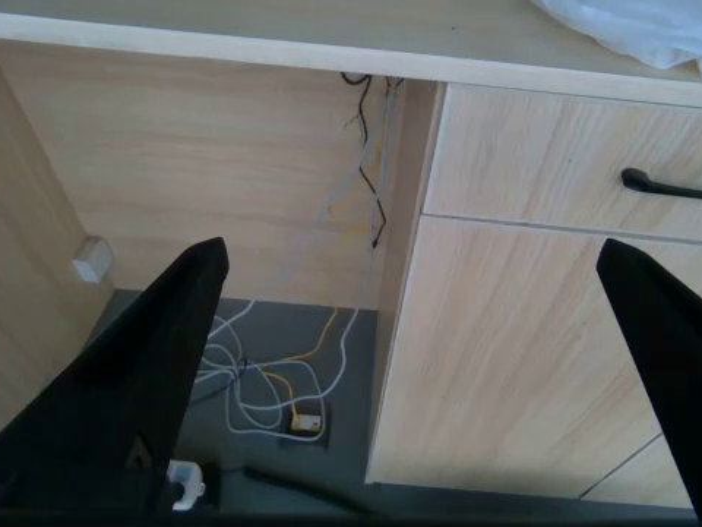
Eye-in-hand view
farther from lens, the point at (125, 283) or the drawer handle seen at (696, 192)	point at (125, 283)
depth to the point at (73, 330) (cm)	121.8
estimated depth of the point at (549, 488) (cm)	96.8
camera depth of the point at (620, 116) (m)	0.356
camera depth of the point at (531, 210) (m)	0.428
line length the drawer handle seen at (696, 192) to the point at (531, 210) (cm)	12.9
